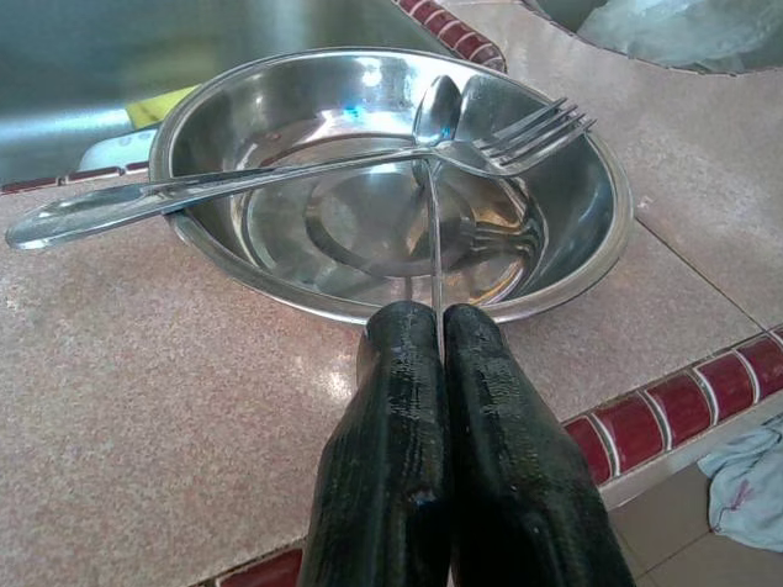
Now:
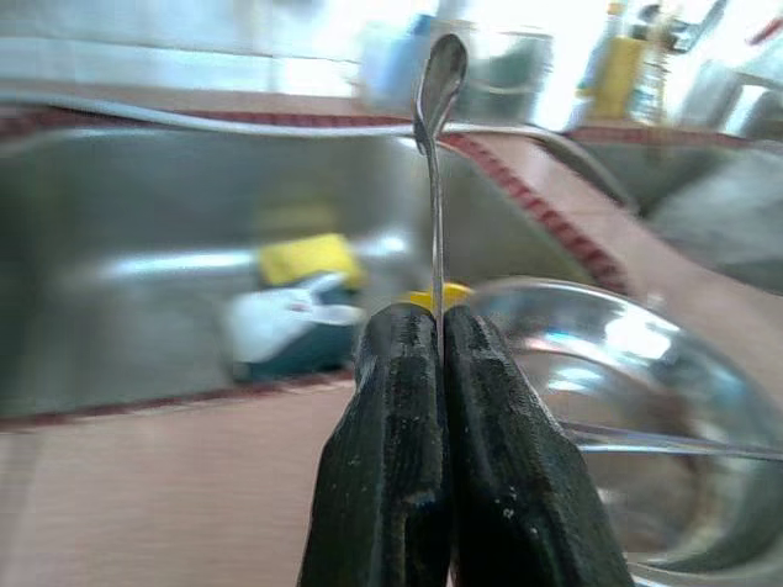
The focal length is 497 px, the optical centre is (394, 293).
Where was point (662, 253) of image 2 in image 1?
[554, 38]
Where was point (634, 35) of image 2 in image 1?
out of view
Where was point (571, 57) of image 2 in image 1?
out of view
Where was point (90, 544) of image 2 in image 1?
out of view
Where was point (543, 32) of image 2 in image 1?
out of view
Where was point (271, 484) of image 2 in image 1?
[22, 278]
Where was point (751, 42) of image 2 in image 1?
out of view
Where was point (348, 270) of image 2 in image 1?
hidden
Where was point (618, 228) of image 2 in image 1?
[508, 17]
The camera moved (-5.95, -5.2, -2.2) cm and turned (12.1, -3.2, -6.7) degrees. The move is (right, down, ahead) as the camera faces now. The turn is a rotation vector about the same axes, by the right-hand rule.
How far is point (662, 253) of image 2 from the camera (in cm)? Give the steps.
In image 1: (554, 38)
Lens distortion: small
With the camera's turn undone = (554, 38) rotated by (-12.1, 3.2, 6.7) degrees = (593, 176)
Disparity in y = 176 - 253 = -77 px
Pixels from centre = 176 - 293 = -117 px
Depth = (focal length × move down - pixels from centre × move ahead) / disparity = (497 × (-5.2) - (-117) × (-2.2)) / (-77) = (-2584.4 - 257.4) / (-77) = -2841.8 / (-77) = 36.9 cm
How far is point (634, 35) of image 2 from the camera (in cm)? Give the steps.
In image 1: out of view, so can't triangulate
Depth by eye ≈ 61.2 cm
